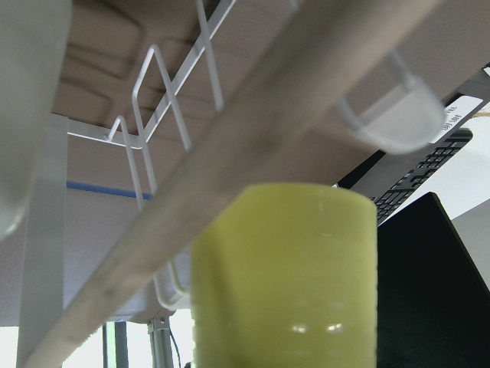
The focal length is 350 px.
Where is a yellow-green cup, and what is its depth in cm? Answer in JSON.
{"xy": [283, 264], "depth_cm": 9.8}
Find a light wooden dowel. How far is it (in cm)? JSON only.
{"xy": [334, 40], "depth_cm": 5.3}
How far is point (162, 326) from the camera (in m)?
0.683
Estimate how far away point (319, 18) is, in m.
0.053
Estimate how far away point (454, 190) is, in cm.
80.7
